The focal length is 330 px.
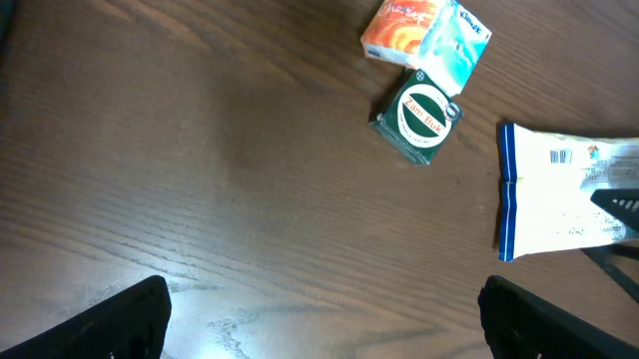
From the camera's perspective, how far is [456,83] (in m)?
0.291

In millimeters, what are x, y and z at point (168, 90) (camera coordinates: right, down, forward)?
(-121, -71, 253)

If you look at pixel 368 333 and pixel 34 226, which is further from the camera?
pixel 368 333

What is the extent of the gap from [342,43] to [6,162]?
0.893ft

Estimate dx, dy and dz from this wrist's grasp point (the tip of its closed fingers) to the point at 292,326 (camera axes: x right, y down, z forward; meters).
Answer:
(-0.025, 0.094, 0.186)

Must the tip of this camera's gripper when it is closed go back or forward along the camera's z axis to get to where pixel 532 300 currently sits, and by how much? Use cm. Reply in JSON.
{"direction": "back", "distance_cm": 2.1}

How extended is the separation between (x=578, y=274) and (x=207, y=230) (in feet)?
1.346

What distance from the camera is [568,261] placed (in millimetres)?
366

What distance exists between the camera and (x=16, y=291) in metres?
0.228

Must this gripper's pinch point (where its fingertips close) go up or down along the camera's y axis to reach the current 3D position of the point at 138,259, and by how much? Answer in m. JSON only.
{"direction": "down", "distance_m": 0.028}

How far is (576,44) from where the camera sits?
366mm

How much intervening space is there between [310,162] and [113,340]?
0.221 meters

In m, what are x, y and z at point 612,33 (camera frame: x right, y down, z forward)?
(0.345, -0.175, 0.381)

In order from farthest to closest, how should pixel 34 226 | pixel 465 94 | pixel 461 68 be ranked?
1. pixel 465 94
2. pixel 461 68
3. pixel 34 226

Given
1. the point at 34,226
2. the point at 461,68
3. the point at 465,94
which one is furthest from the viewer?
the point at 465,94

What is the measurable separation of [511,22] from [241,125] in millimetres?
304

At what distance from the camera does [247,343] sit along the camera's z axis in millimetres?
271

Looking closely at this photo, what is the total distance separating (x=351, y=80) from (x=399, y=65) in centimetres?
5.1

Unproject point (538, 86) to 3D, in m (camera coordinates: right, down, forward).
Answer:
(0.237, -0.103, 0.351)

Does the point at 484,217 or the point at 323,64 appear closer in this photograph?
the point at 323,64

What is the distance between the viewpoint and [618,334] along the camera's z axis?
0.389 m

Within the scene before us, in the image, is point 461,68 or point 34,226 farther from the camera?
point 461,68

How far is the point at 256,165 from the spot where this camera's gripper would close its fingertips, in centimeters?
19.0

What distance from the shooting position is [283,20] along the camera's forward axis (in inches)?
10.88

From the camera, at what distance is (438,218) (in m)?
0.319

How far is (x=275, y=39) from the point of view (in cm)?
27.5

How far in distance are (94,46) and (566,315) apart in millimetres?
308
